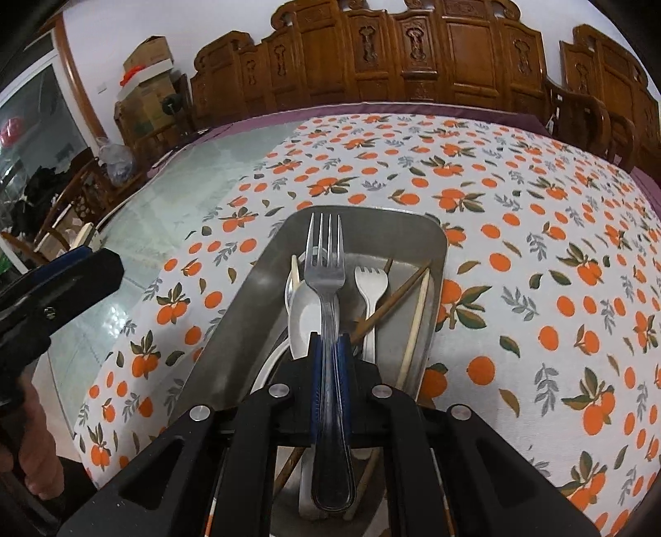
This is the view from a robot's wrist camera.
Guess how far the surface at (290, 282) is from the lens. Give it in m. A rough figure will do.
0.20
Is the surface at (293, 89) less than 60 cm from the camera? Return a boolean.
false
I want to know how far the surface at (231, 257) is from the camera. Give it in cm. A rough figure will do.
27
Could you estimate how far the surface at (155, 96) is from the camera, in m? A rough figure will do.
1.10
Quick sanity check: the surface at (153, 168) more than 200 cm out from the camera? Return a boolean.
false
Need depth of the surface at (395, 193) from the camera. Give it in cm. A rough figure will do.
27
